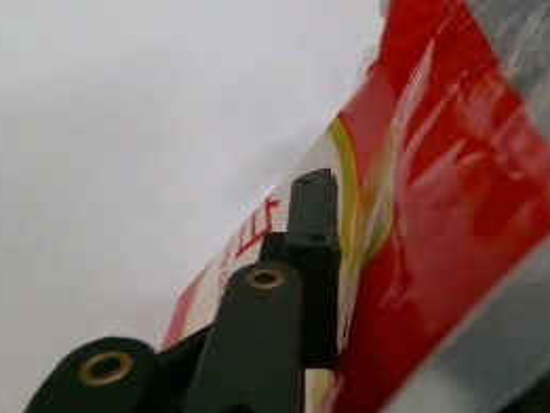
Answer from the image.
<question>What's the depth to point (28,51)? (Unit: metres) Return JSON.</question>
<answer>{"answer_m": 0.266}</answer>
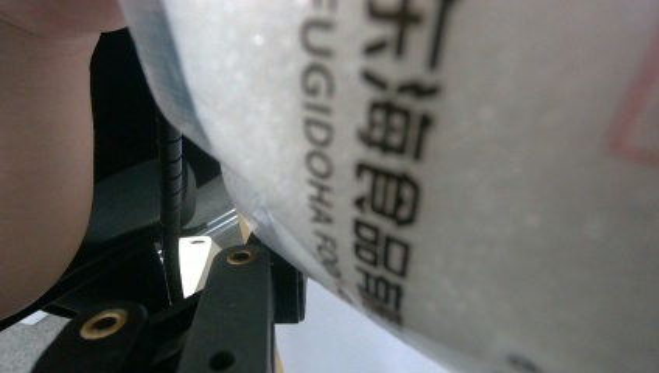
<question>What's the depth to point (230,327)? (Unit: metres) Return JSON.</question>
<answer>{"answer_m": 0.067}</answer>
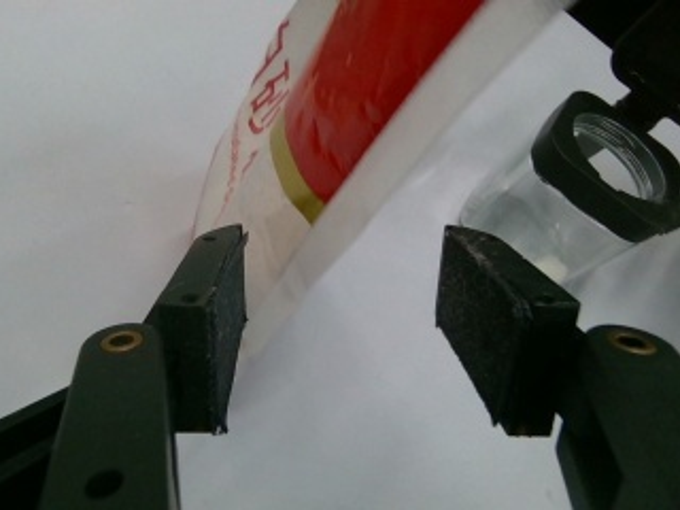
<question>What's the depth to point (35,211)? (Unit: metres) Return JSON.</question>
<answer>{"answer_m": 0.198}</answer>
